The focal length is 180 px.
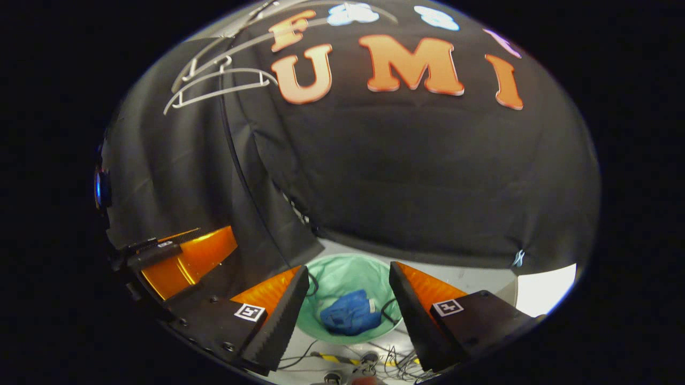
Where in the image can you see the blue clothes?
(350, 312)

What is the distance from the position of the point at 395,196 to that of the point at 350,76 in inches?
25.55

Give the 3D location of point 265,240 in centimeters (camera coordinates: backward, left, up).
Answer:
(-108.3, 55.4, -34.9)

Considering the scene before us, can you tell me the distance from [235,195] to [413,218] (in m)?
1.029

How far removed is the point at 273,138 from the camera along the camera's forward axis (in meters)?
0.853

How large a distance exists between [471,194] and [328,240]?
119.8cm

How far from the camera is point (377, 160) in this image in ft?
2.365

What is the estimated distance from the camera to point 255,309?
0.209 ft

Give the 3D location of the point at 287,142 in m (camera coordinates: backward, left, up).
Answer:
(-0.885, 0.319, 0.346)

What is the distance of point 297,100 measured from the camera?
64.2cm

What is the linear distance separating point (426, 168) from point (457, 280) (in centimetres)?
94.5

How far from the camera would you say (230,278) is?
35.49 inches

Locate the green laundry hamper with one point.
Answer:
(342, 275)

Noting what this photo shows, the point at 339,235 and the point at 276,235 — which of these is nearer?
the point at 276,235

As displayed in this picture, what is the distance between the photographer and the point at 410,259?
111.2cm

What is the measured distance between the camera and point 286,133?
841mm

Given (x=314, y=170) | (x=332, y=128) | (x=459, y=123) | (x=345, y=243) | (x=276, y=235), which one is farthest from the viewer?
(x=345, y=243)

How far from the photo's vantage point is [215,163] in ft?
2.302

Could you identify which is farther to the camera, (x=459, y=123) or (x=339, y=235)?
(x=339, y=235)
